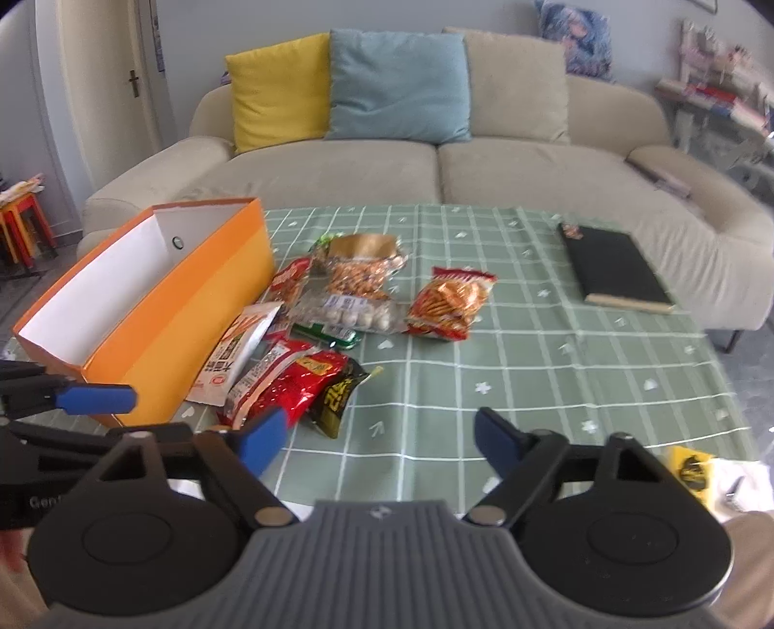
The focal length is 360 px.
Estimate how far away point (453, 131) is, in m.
0.92
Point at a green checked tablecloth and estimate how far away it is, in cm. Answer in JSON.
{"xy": [532, 378], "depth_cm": 32.4}
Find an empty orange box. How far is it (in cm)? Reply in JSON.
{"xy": [194, 300], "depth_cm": 32.8}
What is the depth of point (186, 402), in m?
0.32
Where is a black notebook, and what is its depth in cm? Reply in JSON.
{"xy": [615, 271], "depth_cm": 42.7}
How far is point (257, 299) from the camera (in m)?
0.45
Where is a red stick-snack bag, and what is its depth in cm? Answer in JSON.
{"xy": [450, 303], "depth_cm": 34.4}
